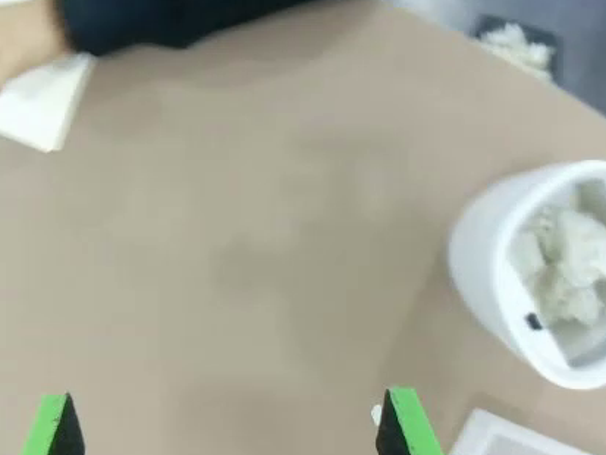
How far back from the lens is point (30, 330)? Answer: 46.0 cm
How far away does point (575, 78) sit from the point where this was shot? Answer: 128.1 cm
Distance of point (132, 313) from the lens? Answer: 45.2 cm
